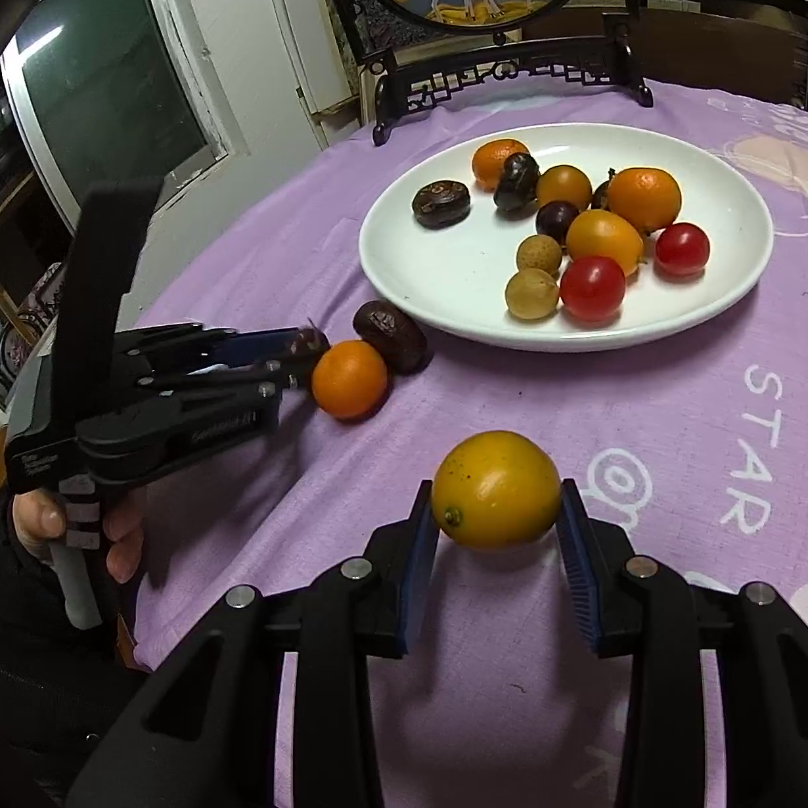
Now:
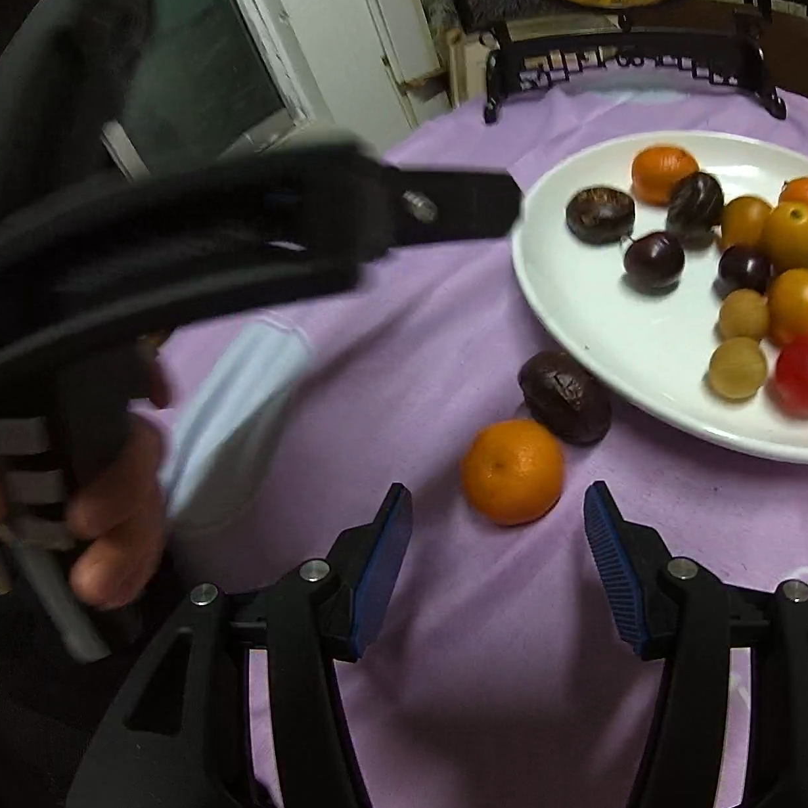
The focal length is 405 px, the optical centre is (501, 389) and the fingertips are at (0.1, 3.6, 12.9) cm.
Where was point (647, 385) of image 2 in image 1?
[457, 316]
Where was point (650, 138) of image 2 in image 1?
[498, 135]
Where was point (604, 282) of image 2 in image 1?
[434, 252]
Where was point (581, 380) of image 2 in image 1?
[394, 315]
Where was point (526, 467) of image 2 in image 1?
[351, 373]
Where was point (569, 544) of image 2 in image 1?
[395, 449]
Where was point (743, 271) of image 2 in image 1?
[554, 223]
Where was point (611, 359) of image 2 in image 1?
[427, 302]
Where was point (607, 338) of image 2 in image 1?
[427, 289]
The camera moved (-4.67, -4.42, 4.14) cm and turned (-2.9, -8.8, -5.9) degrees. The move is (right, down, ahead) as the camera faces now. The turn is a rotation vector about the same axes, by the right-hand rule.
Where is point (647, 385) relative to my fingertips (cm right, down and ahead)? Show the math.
Same point in image 1: (457, 316)
Lens distortion: small
Corrected for the turn = (457, 316) rotated by (2.9, 8.8, 5.9) degrees = (528, 294)
Disparity in x = 528 - 647 = -119 px
Pixels from centre = 528 - 501 = 27 px
Depth = (focal length × move right - pixels from centre × move ahead) / disparity = (405 × (-4.67) - 27 × 4.14) / (-119) = (-1891.35 - 111.78) / (-119) = -2003.13 / (-119) = 16.8 cm
Right of the camera ≈ 6.3 cm
Down from the camera ≈ -0.1 cm
Offset = (right, down, depth) - fingertips = (6.3, -0.1, 16.8) - (0.1, 3.6, 12.9) = (6.2, -3.7, 3.9) cm
Between the fingers? no
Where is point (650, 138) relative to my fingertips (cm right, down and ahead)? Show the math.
Same point in image 1: (498, 135)
Lens distortion: too large to triangulate
Depth ≈ 23.7 cm
Right of the camera ≈ 10.7 cm
Down from the camera ≈ -18.1 cm
Offset = (right, down, depth) - fingertips = (10.7, -18.1, 23.7) - (0.1, 3.6, 12.9) = (10.6, -21.7, 10.8) cm
Between the fingers? no
